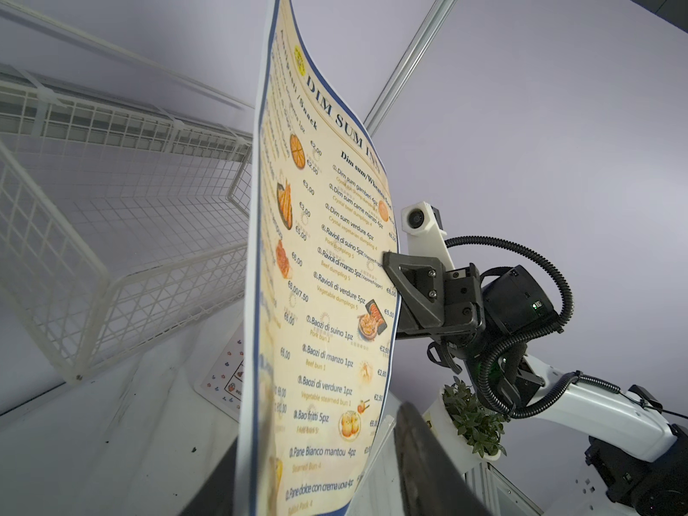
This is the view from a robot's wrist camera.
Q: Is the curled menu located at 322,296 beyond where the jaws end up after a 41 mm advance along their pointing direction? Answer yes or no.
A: Yes
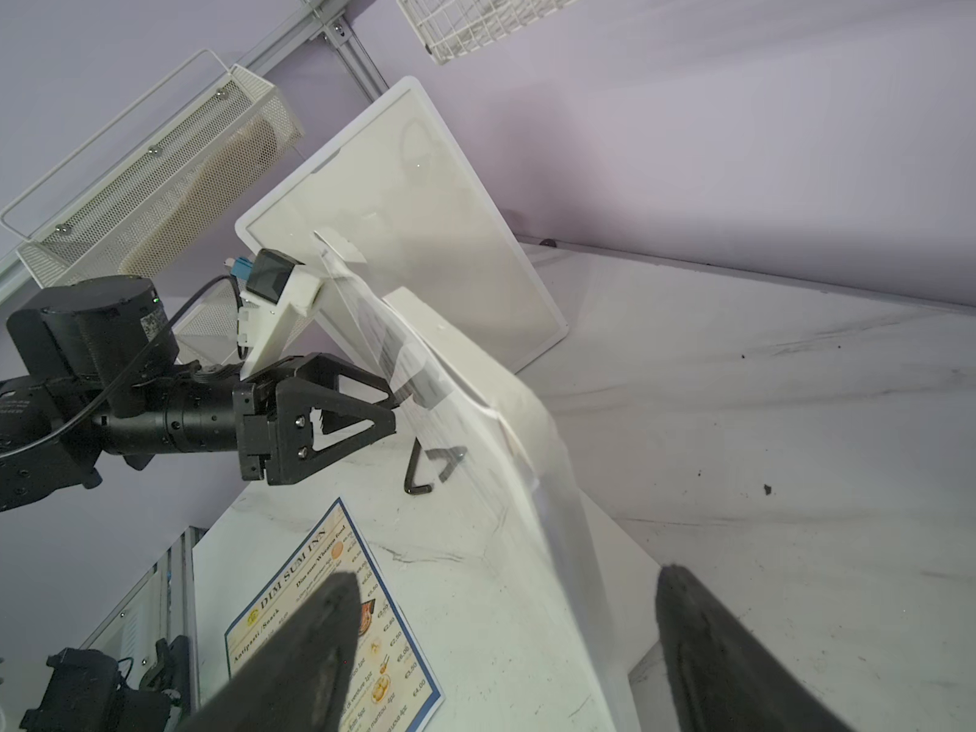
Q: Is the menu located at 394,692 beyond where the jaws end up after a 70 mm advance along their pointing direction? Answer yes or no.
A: Yes
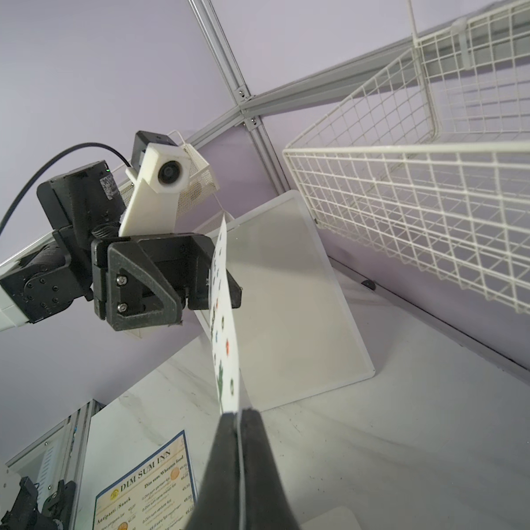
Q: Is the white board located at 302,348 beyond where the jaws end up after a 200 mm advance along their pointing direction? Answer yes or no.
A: Yes
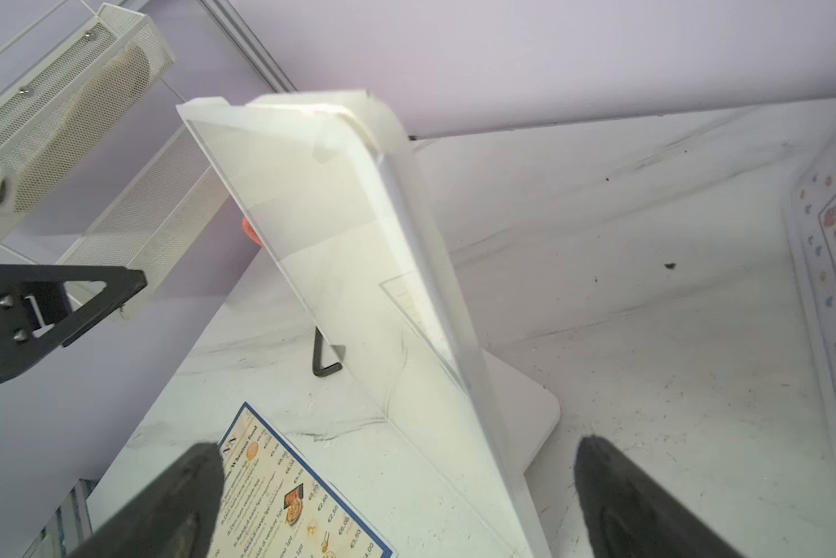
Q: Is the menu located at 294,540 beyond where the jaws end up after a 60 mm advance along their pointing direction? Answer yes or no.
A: Yes
